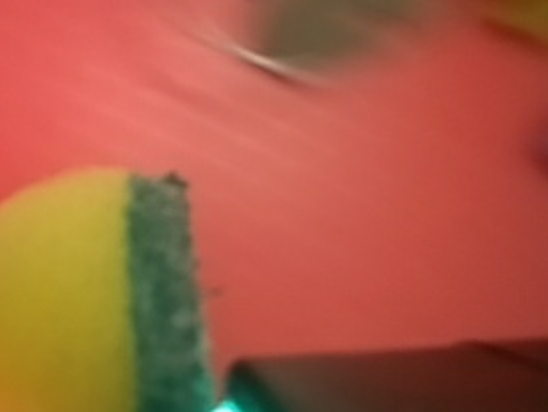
From the viewpoint of this photo, pixel 538,145 is 14.9 cm away.
The estimated depth of pixel 171,37 from the camera is 12.8 cm.
The distance between the lens and pixel 231,218 is 13.0 cm.
The distance from the camera to pixel 221,11 is 13.1 cm.
The depth of pixel 219,312 is 12.9 cm.
The range from the camera to pixel 235,9 is 13.2 cm.
